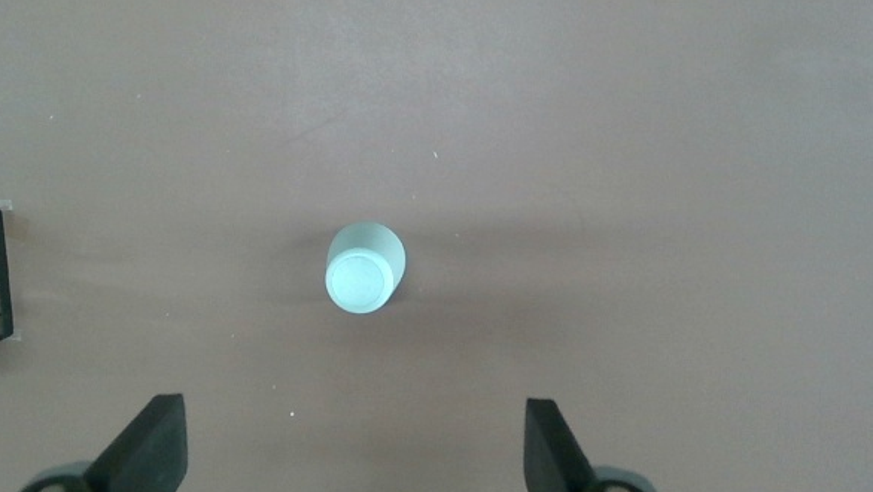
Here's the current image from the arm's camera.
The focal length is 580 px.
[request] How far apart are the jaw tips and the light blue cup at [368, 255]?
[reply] Straight-line range from the fingertips to the light blue cup at [368, 255]: 0.316 m.
